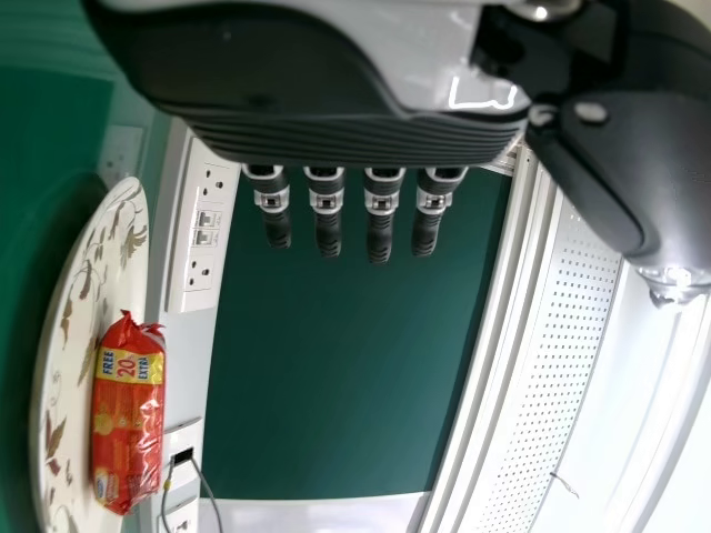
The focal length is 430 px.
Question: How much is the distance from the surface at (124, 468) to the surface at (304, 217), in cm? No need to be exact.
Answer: About 47 centimetres, straight-line.

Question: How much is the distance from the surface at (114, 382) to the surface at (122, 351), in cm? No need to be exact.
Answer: About 2 centimetres, straight-line.

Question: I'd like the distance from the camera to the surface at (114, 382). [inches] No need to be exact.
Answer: Roughly 10 inches.

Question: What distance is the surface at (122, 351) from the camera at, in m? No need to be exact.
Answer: Around 0.25 metres.

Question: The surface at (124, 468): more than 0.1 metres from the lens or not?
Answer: yes

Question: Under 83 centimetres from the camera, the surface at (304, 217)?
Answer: yes

